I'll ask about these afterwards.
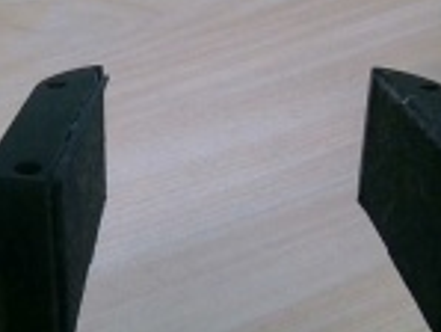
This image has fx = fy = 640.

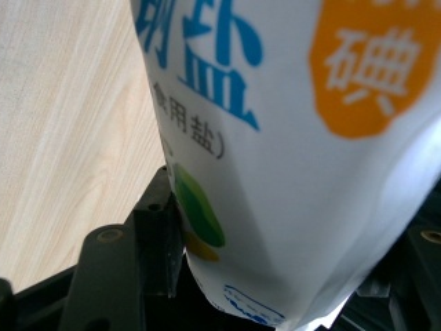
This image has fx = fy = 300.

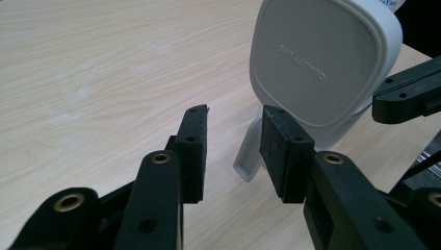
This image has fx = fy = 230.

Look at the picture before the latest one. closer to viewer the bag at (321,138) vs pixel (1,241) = The bag at (321,138).
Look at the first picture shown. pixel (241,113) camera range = 24.2 cm.
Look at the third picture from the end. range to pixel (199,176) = 22.4 cm.
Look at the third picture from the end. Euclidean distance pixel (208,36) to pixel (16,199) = 18.9 cm.
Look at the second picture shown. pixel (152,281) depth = 7.9 cm.
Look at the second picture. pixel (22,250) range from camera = 22.4 cm.
